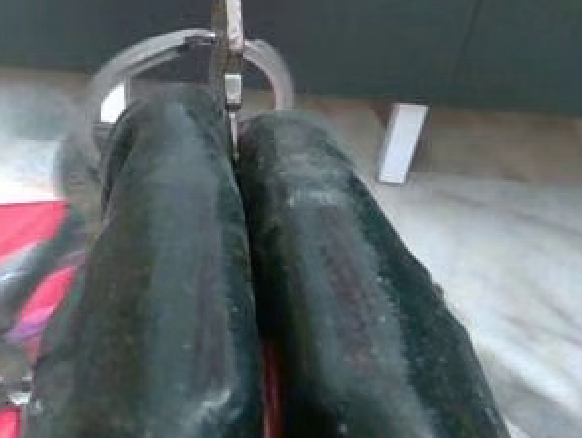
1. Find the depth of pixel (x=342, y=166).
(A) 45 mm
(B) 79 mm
(B) 79 mm
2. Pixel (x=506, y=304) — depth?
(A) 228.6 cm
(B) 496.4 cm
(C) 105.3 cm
(C) 105.3 cm
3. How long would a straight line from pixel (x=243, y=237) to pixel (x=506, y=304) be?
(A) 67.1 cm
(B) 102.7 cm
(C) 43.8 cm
(B) 102.7 cm
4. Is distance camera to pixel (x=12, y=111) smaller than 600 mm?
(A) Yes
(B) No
(B) No
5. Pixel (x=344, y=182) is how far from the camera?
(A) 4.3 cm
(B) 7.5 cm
(B) 7.5 cm
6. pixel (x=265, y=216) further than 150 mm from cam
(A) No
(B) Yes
(A) No
